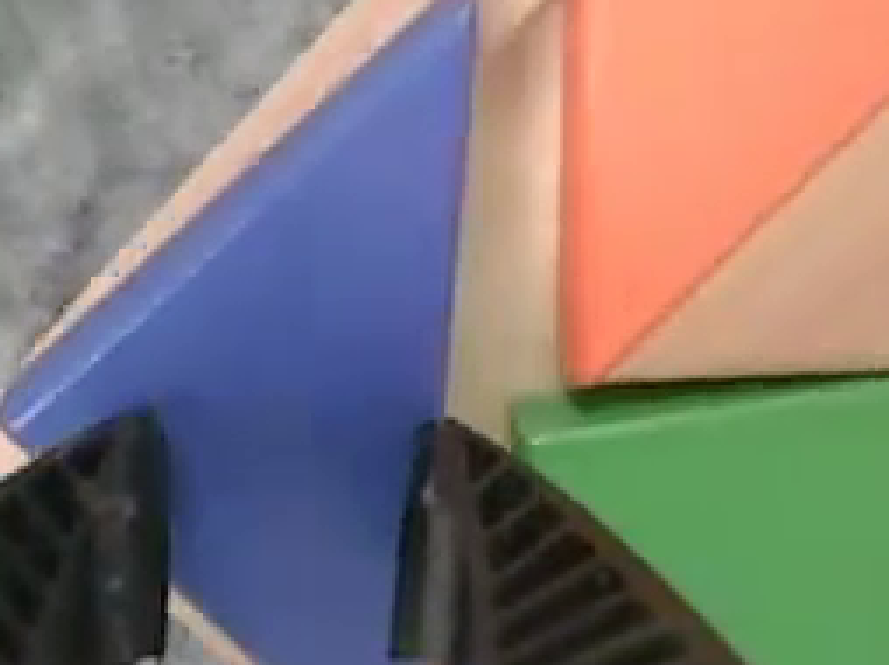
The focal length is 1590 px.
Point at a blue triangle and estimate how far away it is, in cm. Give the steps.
Location: (299, 330)
Opposite edges: (50, 348), (447, 388)
Size in pixels = sqrt((447 - 50)**2 + (388 - 348)**2) = 399 px
Physical size ~ 3.3 cm
Distance = focal length * physical size / size in pixels = 1590 * 3.3 / 399 = 13.2 cm
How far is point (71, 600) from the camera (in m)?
0.11
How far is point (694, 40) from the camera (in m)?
0.12
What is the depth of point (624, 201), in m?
0.13
